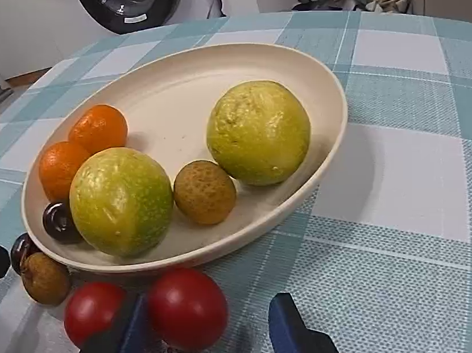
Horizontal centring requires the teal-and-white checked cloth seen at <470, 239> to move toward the left.
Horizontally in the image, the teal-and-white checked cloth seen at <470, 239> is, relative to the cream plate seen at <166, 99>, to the right.
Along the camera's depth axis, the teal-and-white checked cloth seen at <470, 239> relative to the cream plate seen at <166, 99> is closer.
